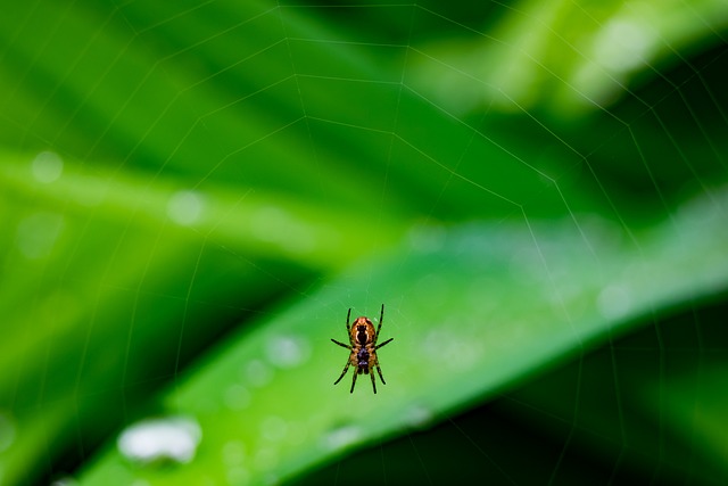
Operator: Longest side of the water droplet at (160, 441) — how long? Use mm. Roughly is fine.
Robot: 10 mm.
